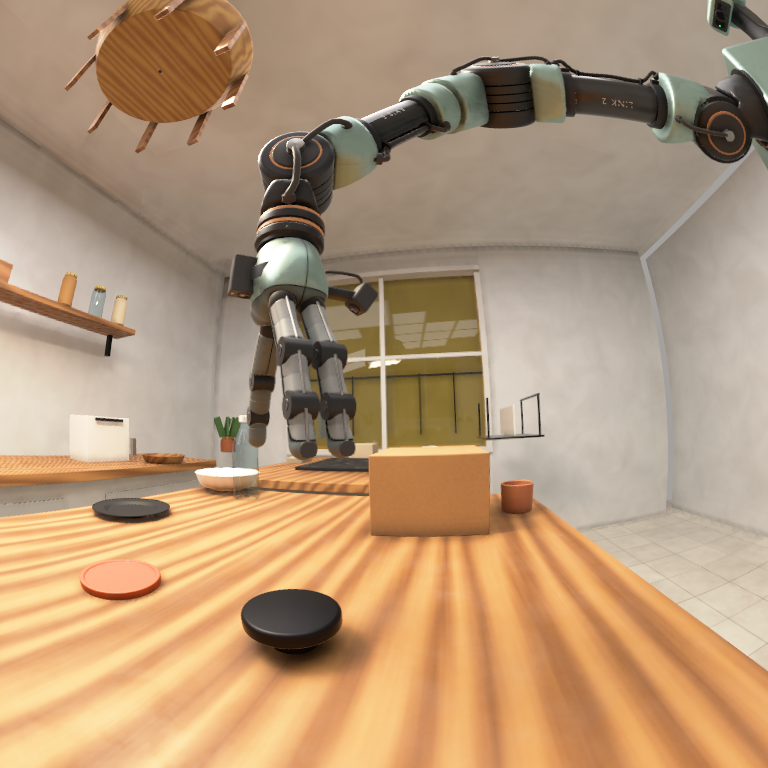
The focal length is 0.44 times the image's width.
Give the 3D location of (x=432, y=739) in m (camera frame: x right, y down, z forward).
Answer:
(0.027, 0.200, 0.113)

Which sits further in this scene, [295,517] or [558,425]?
[558,425]

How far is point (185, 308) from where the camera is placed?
2791 mm

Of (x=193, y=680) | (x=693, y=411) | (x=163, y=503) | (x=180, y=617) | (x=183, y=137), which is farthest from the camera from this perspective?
(x=693, y=411)

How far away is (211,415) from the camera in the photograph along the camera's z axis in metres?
3.181

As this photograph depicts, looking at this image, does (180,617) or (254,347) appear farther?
(254,347)

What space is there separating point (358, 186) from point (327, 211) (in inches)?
15.57

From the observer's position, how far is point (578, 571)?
1.024 feet

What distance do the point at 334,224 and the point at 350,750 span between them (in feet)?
9.792

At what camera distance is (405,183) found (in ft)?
6.955

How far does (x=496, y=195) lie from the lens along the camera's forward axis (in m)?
2.202

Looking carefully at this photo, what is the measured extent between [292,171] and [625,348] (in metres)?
3.369

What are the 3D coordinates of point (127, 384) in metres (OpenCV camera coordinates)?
(-1.974, 0.004, 2.086)

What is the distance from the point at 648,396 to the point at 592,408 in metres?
0.665

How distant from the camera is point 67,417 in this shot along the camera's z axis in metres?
1.510

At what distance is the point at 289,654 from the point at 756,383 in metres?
3.088

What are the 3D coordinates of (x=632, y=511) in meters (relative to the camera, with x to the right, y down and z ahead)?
(2.333, 1.197, 2.421)

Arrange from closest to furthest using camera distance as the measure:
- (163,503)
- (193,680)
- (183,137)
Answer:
(193,680), (163,503), (183,137)

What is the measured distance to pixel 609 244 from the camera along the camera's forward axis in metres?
2.671

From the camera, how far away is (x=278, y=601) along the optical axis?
0.237 meters

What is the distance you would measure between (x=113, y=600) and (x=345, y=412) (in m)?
0.326

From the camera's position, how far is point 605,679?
0.130m

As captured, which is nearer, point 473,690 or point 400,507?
point 473,690
